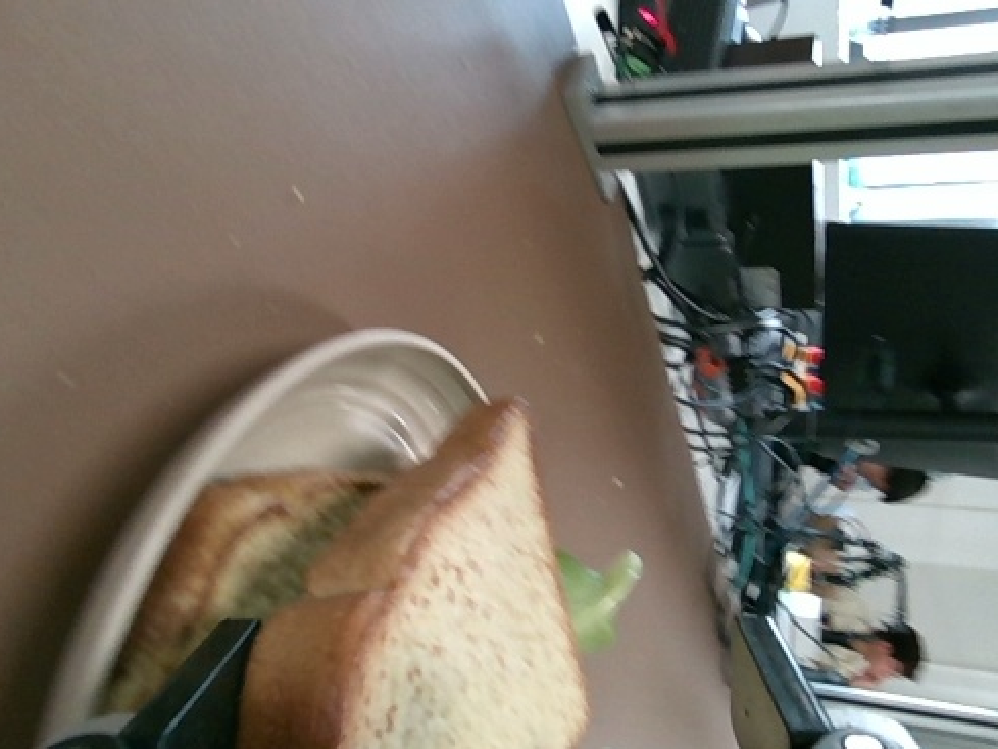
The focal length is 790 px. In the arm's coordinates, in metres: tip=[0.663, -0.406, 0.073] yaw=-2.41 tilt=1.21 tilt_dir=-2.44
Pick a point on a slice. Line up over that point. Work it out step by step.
Slice: pixel (419, 688)
Going straight down, the gripper lands at: (432, 621)
Offset right in the image ≈ -0.011 m
Offset up in the image ≈ -0.009 m
Image right, in the arm's axes = (cos(yaw), sin(yaw)) = (cos(-2.41), sin(-2.41)) = (-0.744, -0.668)
Image up, in the arm's axes = (-sin(yaw), cos(yaw)) = (0.668, -0.744)
Move = offset right × image right + offset up × image up = -0.011 × (-0.744, -0.668) + (-0.009) × (0.668, -0.744) = (0.002, 0.014) m
New position = tip + move = (0.663, -0.406) + (0.002, 0.014) = (0.665, -0.392) m
Distance to move = √(0.002² + 0.014²) = 0.014 m
Lined up before moving (within 0.02 m)? 0.014 < 0.02, so yes
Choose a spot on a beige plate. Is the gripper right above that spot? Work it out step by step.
Beige plate: pixel (370, 398)
Going straight down, the gripper lands at: (432, 621)
Offset right in the image ≈ 0.060 m (measured parallel to the ground, though from here the point appears left of the landing spot)
Offset up in the image ≈ 0.034 m
Image right, in the arm's axes = (cos(yaw), sin(yaw)) = (cos(-2.41), sin(-2.41)) = (-0.744, -0.668)
Image up, in the arm's axes = (-sin(yaw), cos(yaw)) = (0.668, -0.744)
Move = offset right × image right + offset up × image up = 0.060 × (-0.744, -0.668) + 0.034 × (0.668, -0.744) = (-0.022, -0.065) m
New position = tip + move = (0.663, -0.406) + (-0.022, -0.065) = (0.641, -0.471) m
Distance to move = √((-0.022)² + (-0.065)²) = 0.069 m
Lined up (within 0.02 m)? 0.069 ≥ 0.02, so no
